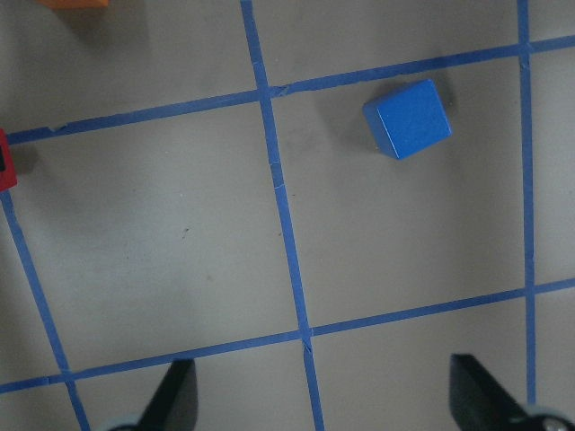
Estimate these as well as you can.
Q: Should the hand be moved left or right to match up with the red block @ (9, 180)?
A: left
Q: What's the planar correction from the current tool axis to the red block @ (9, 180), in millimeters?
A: 256 millimetres to the left, then 66 millimetres up
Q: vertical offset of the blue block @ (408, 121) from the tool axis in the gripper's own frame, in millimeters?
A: 113 millimetres up
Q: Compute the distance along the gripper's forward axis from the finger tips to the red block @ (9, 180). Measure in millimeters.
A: 210 millimetres
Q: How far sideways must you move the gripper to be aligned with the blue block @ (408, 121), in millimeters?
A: 82 millimetres to the right
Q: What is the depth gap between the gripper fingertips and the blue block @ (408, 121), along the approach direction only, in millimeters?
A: 186 millimetres
